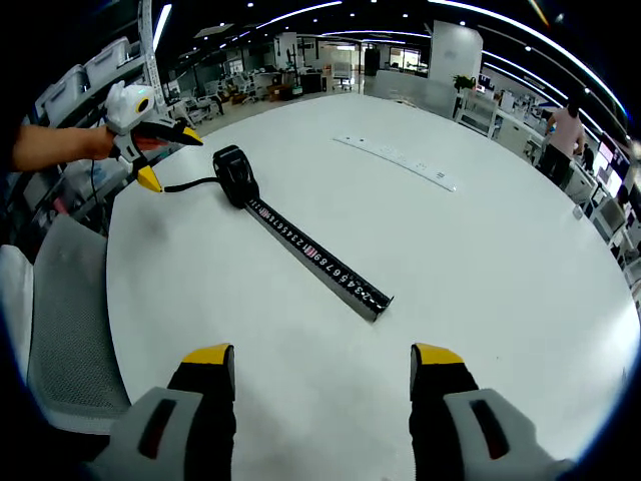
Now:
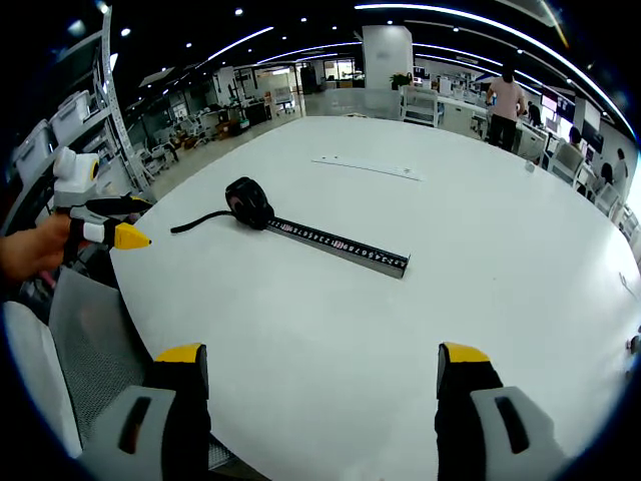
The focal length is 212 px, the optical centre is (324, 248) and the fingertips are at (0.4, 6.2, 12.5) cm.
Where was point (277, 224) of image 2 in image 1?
[257, 207]
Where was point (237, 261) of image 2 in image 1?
[204, 239]
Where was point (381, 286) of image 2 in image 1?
[345, 324]
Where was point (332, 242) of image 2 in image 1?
[304, 245]
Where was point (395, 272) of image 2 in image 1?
[367, 313]
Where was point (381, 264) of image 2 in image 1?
[351, 295]
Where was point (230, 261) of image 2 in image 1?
[198, 237]
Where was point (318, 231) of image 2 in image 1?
[294, 228]
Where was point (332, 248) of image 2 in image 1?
[301, 253]
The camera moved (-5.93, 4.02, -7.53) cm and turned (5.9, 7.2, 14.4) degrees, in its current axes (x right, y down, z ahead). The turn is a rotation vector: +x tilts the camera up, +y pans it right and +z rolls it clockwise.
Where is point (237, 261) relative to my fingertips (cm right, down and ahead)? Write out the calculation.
Match in image 1: (204, 239)
Lens distortion: too large to triangulate
Estimated depth ~ 31.8 cm
Right of the camera ~ -13.8 cm
Down from the camera ~ 2.1 cm
From the fingertips = (right, down, depth) - fingertips = (-13.8, 2.1, 31.8) - (0.4, 6.2, 12.5) = (-14.2, -4.1, 19.3) cm
Between the fingers? no
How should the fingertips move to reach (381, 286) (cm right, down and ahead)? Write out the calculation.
Match in image 1: (345, 324)
Lens distortion: small
Without the rotation = (345, 324) rotated by (-5.9, -7.2, -14.4) degrees = (340, 344)
Shift in y = 344 - 286 = 58 px
Pixels from centre = 344 - 248 = 96 px
Depth = (focal length * move down - pixels from centre * move ahead) / shift = (212 * 4.02 - 96 * (-7.53)) / 58 = (852.24 - (-722.88)) / 58 = 1575.12 / 58 = 27.2 cm
Right of the camera ~ 7.5 cm
Down from the camera ~ 5.1 cm
From the fingertips = (right, down, depth) - fingertips = (7.5, 5.1, 27.2) - (0.4, 6.2, 12.5) = (7.1, -1.1, 14.7) cm
Between the fingers? no
